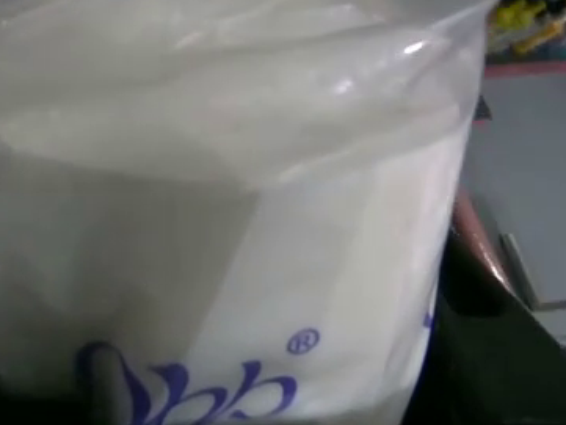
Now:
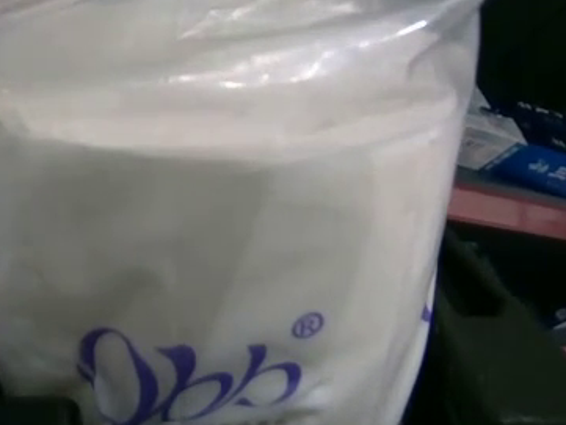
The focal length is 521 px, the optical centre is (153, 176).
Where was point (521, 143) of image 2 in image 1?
out of view
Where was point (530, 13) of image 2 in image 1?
out of view
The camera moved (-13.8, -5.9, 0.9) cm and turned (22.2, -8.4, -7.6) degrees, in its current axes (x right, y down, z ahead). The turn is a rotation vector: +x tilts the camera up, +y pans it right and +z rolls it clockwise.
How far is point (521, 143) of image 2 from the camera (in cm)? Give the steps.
Same point in image 1: out of view, so can't triangulate
Estimated depth ≈ 53.8 cm
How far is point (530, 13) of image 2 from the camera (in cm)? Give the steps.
Same point in image 1: out of view, so can't triangulate
Estimated depth ≈ 77.1 cm
